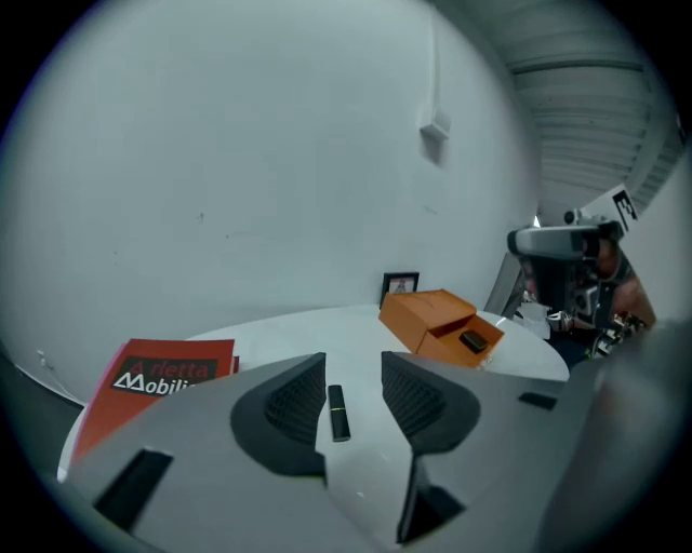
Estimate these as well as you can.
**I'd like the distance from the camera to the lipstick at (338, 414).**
It's roughly 16.6 centimeters from the lens.

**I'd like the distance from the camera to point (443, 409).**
It's roughly 4.6 centimeters from the lens.

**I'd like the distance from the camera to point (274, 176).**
It's roughly 27.5 centimeters from the lens.

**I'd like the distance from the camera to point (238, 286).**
It's roughly 32.0 centimeters from the lens.

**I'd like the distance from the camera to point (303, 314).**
It's roughly 38.5 centimeters from the lens.

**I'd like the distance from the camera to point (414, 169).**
It's roughly 38.5 centimeters from the lens.

